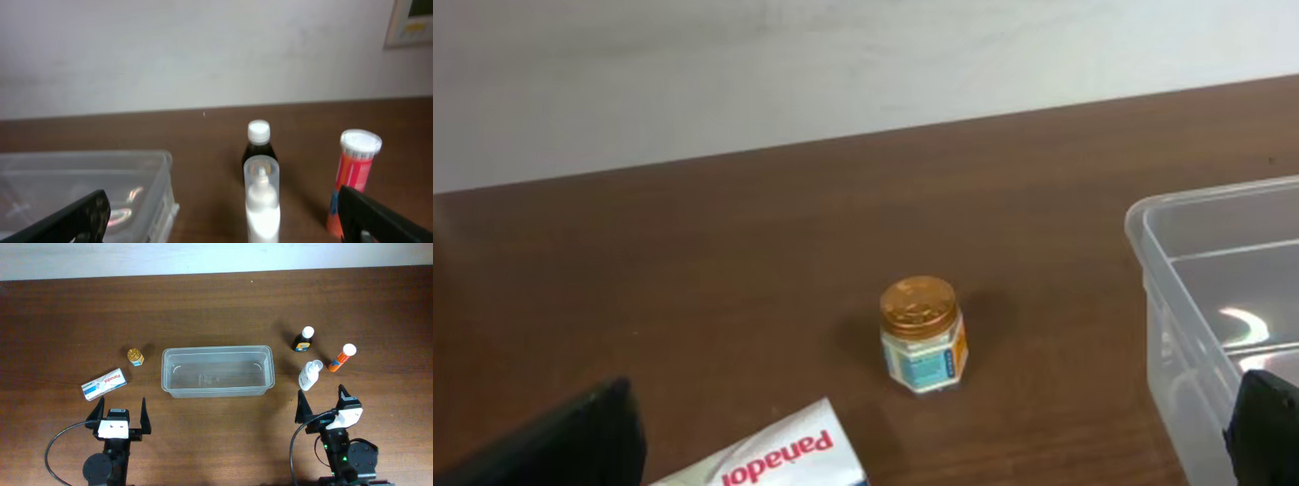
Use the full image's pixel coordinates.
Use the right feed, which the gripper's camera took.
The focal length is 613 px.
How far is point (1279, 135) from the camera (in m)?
0.517
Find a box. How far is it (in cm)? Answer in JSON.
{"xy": [762, 477], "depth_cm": 25.9}
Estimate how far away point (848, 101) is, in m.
0.632
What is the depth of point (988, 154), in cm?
56.4
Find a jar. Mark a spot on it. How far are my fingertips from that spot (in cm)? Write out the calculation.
Where the fingertips would meet: at (934, 407), depth ≈ 9.5 cm
Jar: at (924, 335), depth ≈ 30.5 cm
Ahead = object depth − fingertip depth = 30.5 − 9.5 = 21.0 cm
Right of the fingertips ≈ -0.7 cm
Down from the fingertips ≈ 3.8 cm
Total distance = √(ahead² + right² + down²) = √(21.0² + (-0.7)² + 3.8²) = 21.4 cm
